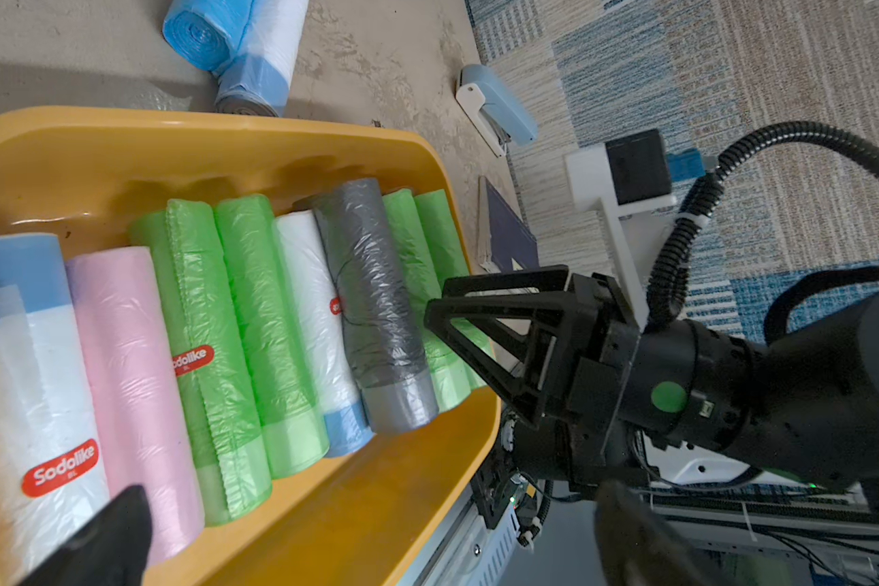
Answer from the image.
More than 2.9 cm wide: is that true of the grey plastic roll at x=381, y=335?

Yes

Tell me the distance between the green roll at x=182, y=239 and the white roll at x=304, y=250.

It comes to 8.1 cm.

